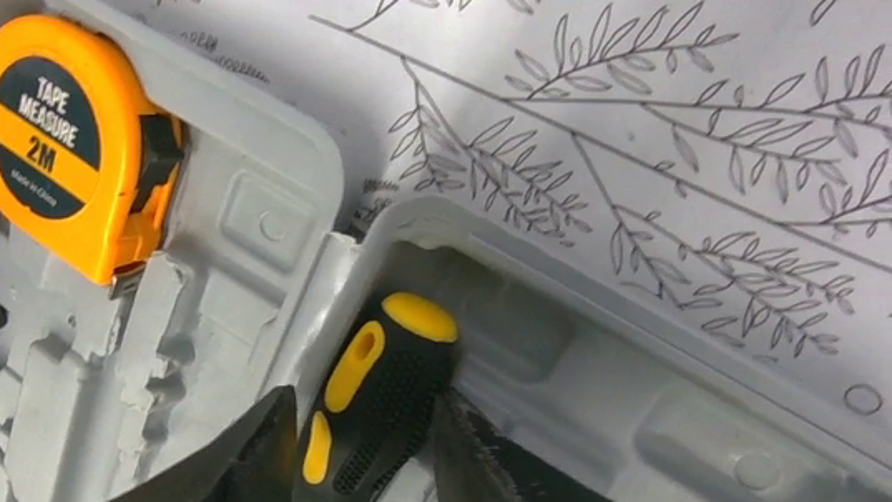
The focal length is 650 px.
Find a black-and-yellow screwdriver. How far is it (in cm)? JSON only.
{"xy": [369, 419], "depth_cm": 14.3}
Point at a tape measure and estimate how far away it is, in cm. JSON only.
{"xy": [73, 152], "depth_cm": 16.1}
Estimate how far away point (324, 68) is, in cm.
15.8
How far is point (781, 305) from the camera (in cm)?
13.0
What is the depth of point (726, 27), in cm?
12.3
